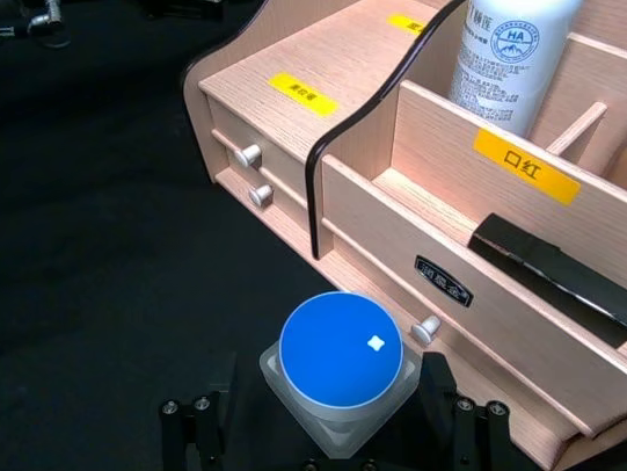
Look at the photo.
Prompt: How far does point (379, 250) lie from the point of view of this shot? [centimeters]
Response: 23.0 cm

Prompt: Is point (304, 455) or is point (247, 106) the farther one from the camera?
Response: point (247, 106)

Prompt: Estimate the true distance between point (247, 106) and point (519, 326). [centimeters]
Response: 18.2 cm

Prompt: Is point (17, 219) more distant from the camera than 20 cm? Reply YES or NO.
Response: YES

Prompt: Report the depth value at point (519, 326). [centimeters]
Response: 18.0 cm

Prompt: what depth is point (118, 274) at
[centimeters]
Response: 29.5 cm

